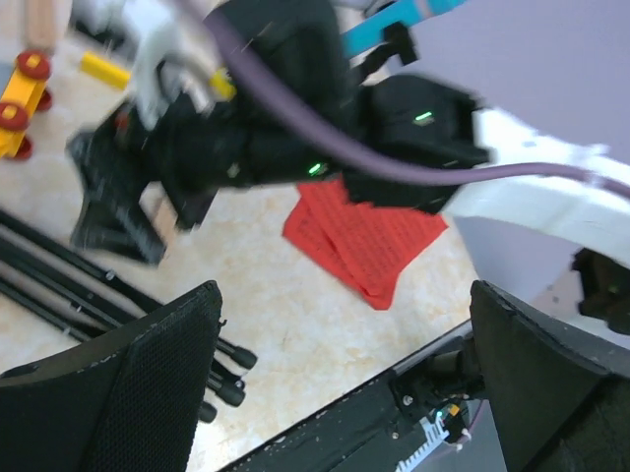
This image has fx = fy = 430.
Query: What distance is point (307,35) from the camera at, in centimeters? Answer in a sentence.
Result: Point (307,35) lies at roughly 20.8 cm from the camera.
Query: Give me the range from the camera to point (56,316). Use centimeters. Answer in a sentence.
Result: Seen from the camera, point (56,316) lies at a depth of 39.9 cm.
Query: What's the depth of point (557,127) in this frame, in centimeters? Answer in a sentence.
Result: The camera is separated from point (557,127) by 74.0 cm.
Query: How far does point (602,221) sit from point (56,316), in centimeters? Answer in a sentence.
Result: The distance of point (56,316) from point (602,221) is about 45.2 cm.
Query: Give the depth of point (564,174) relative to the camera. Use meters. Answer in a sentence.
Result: Along the camera's viewing axis, point (564,174) is 0.254 m out.
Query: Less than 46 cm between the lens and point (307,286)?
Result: No.
